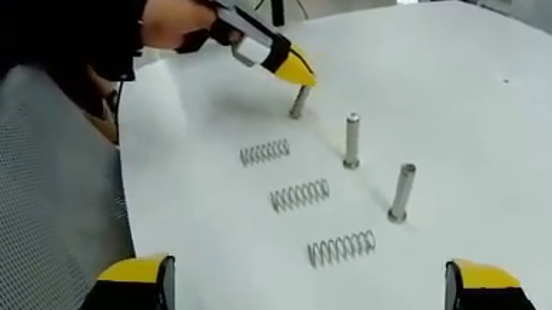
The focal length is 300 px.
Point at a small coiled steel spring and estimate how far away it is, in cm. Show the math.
Pixel: (265, 153)
Opposite edges: (240, 158), (289, 146)
Size in pixels = sqrt((289 - 240)**2 + (158 - 146)**2) = 50 px
True size ~ 5.5 cm
Depth = focal length * true size / size in pixels = 300 * 5.5 / 50 = 33.0 cm
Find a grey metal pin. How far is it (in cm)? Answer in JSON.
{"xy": [408, 172], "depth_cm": 21.3}
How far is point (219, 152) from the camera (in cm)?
33.3
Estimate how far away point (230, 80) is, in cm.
47.9
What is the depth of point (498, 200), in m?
0.247
